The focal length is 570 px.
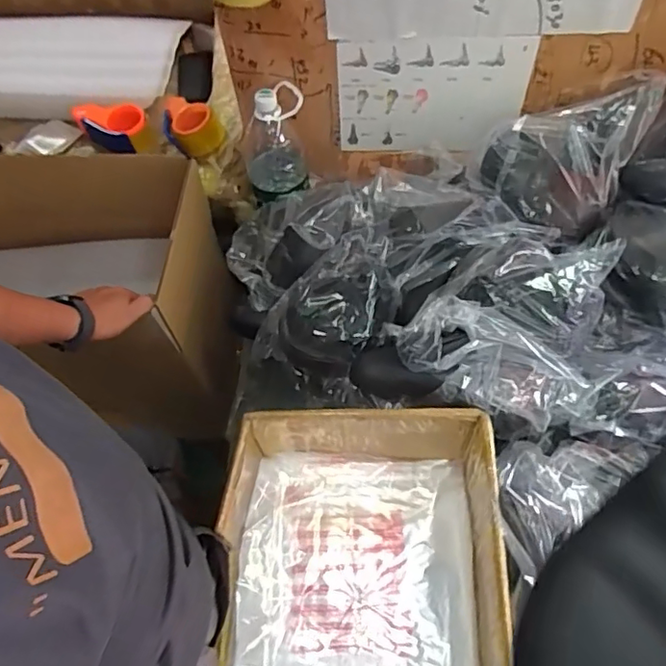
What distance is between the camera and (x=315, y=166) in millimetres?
980

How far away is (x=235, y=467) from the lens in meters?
0.645

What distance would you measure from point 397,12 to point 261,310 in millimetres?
458

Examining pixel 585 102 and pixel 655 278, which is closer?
pixel 655 278

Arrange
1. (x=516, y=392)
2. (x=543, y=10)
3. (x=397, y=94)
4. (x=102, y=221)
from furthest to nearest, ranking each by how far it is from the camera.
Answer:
(x=102, y=221)
(x=397, y=94)
(x=543, y=10)
(x=516, y=392)

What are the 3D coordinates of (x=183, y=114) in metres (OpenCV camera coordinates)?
(-0.281, -0.412, 1.063)

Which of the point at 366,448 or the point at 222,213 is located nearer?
the point at 366,448

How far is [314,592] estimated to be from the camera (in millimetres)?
744

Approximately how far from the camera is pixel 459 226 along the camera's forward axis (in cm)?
77.8

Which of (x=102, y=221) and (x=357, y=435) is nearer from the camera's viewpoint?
(x=357, y=435)

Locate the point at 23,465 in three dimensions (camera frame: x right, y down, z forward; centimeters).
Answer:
(-16.2, 6.9, 29.6)

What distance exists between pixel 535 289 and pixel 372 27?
1.400ft

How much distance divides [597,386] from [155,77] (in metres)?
0.995

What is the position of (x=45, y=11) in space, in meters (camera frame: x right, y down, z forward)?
(-0.629, -0.705, 1.238)

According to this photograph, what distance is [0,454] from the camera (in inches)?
11.24

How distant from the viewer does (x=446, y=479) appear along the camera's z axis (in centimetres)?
78.0

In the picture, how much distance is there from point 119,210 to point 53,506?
76.3 centimetres

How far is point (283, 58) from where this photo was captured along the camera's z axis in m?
0.824

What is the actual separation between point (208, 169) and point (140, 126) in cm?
17.4

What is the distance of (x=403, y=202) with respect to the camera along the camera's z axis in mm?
872

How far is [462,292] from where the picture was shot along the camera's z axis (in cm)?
68.1

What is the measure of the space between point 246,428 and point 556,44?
66.6 cm

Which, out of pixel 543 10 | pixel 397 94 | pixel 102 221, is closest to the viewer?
pixel 543 10
